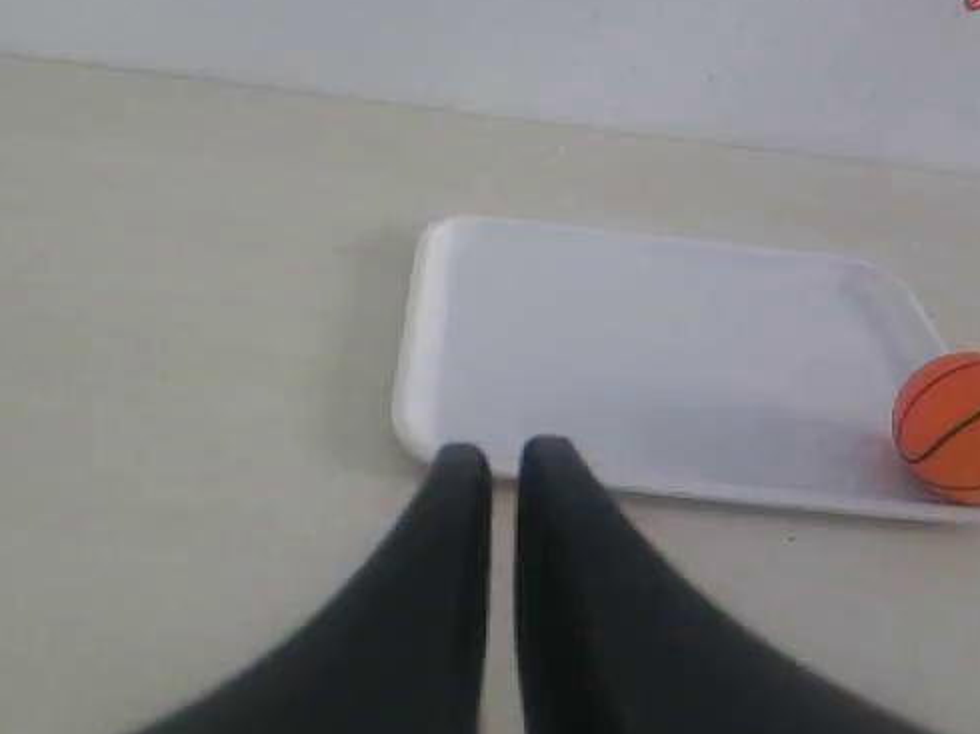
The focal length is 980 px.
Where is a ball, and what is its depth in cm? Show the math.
Position in the image: (977, 429)
Edges: (976, 353), (976, 505)
Span in pixels = 505 − 353 = 152 px
Actual span ≈ 5.8 cm
Depth = focal length × actual span / span in pixels = 980 × 5.8 / 152 = 37.4 cm
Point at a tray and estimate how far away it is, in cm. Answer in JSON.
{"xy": [649, 359], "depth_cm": 46.1}
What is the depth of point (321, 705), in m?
0.062
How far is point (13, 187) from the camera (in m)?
0.532
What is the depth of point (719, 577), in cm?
35.5
